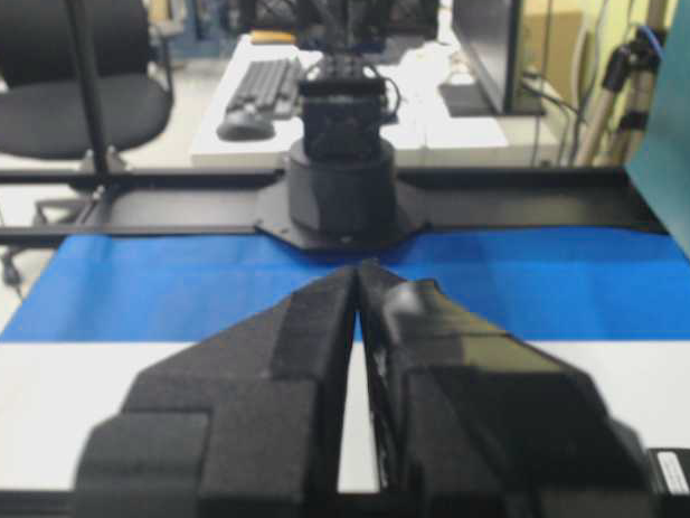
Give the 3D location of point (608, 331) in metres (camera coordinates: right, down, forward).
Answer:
(0.231, 0.064, 0.636)

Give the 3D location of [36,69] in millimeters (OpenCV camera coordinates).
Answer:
(-811, -497, 1911)

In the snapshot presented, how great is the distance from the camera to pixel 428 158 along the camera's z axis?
116.5 centimetres

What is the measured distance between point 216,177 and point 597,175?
1.556ft

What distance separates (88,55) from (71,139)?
0.890 meters

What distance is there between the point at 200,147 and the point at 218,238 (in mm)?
430

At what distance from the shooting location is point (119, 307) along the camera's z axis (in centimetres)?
69.1

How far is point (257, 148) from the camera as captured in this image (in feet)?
3.861

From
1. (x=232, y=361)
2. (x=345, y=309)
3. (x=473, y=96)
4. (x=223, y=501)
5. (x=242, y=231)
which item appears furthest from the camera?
(x=473, y=96)

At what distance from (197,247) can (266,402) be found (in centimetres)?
72.6

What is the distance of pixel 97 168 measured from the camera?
0.889m

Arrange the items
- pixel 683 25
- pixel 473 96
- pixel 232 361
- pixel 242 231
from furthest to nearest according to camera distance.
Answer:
pixel 473 96
pixel 242 231
pixel 683 25
pixel 232 361

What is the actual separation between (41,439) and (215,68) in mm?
3991

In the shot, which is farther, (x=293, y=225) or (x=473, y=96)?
(x=473, y=96)

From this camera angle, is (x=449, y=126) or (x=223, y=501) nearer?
(x=223, y=501)

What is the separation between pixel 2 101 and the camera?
1.868 meters

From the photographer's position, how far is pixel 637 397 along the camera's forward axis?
45.4cm

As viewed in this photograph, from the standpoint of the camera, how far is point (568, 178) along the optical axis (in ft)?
2.959

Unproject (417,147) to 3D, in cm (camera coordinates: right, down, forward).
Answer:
(11.5, -17.8, 115.9)

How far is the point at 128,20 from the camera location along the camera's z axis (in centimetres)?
187.6

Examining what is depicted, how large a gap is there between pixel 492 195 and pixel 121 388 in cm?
54.8

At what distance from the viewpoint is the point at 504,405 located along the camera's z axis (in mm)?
79

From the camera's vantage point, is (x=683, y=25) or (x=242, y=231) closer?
(x=683, y=25)
